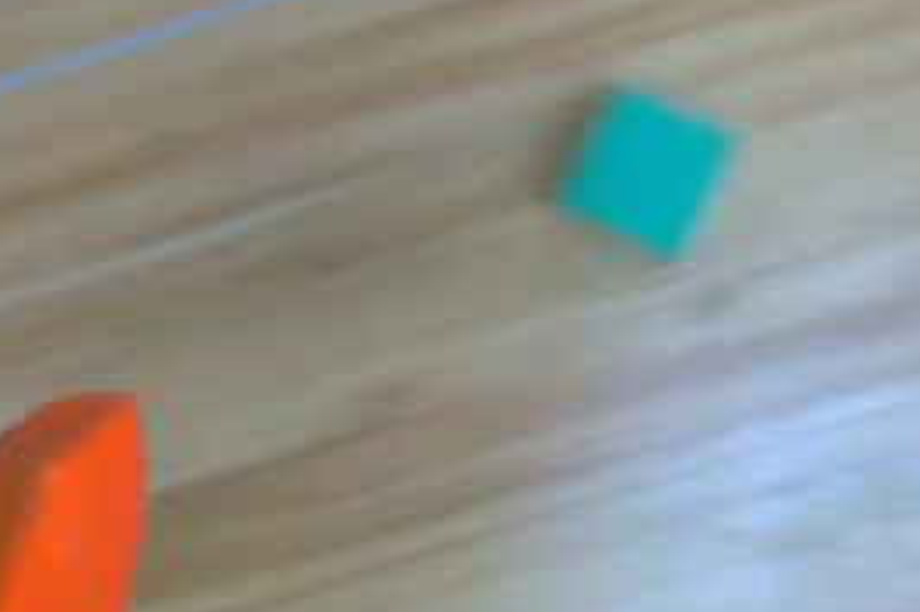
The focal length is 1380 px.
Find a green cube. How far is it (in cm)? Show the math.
Location: (655, 155)
Opposite edges: (619, 236), (677, 108)
Span in the image = sqrt((677 - 619)^2 + (236 - 108)^2) = 141 px
True span: about 4.1 cm
Distance from the camera = focal length * true span / span in the image = 1380 * 4.1 / 141 = 40.1 cm
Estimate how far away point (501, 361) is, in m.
0.45
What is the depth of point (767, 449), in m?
0.45
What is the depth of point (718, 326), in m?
0.44
